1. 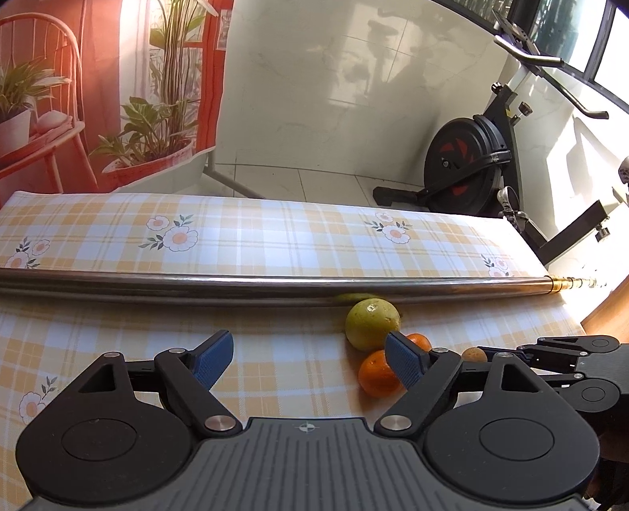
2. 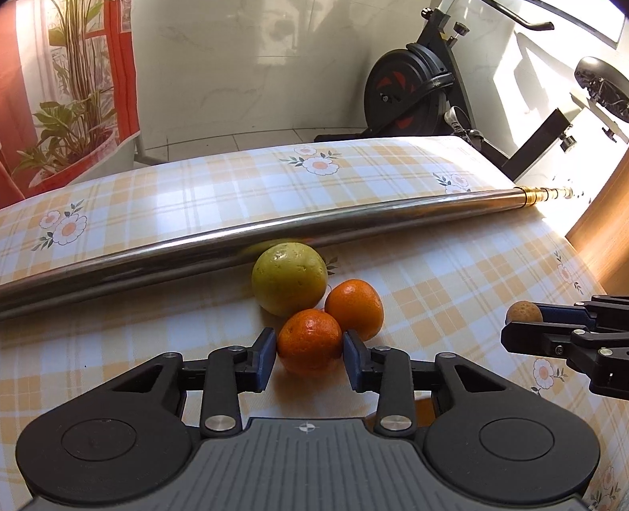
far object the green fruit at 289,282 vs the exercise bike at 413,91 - The exercise bike
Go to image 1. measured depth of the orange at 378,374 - 206 mm
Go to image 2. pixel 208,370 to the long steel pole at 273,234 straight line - 127 mm
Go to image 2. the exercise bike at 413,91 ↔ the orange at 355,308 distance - 1037 mm
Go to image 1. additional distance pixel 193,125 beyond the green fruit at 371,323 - 626 mm
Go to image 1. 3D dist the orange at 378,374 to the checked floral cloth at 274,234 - 188 mm
